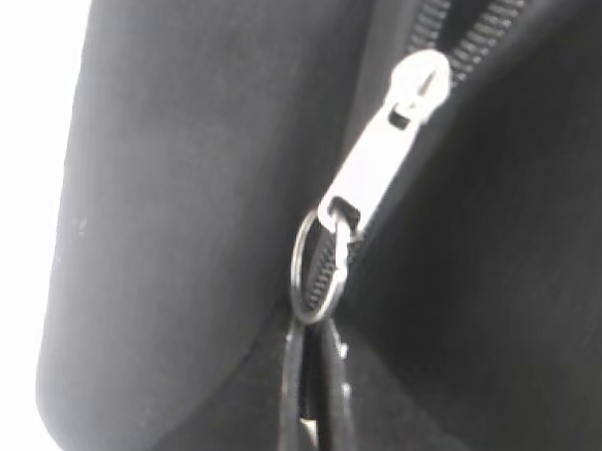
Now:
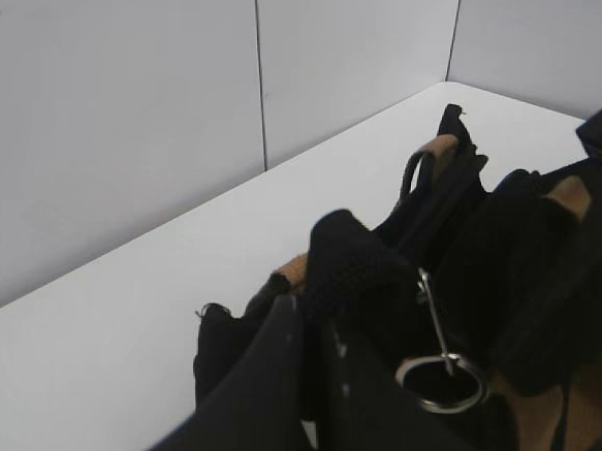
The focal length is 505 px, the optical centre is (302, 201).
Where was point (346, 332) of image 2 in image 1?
on the gripper
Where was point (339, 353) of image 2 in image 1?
on the gripper
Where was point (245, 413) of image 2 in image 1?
on the gripper
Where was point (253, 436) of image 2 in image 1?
on the gripper
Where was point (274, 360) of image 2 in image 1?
on the gripper
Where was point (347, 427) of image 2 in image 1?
on the gripper
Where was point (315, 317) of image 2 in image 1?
on the gripper
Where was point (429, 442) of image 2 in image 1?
on the gripper
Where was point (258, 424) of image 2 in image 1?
on the gripper
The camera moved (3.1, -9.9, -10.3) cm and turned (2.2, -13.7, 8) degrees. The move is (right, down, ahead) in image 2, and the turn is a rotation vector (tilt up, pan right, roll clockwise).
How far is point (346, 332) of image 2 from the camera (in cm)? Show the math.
Match in image 1: it moves with the camera, so can't triangulate
Depth by eye ≈ 9.7 cm
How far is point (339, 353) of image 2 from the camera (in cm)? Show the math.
Match in image 1: it moves with the camera, so can't triangulate
Depth by eye ≈ 9.0 cm
